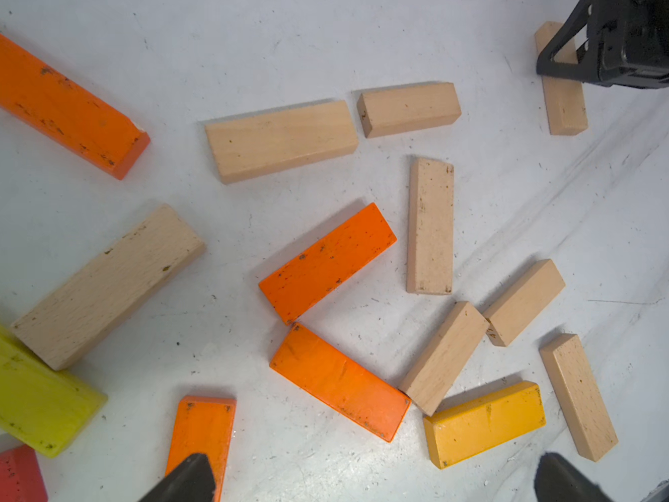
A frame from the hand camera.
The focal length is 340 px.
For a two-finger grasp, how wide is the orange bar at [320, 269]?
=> about 0.028m
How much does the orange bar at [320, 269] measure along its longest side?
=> about 0.088m
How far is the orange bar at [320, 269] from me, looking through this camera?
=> about 0.208m
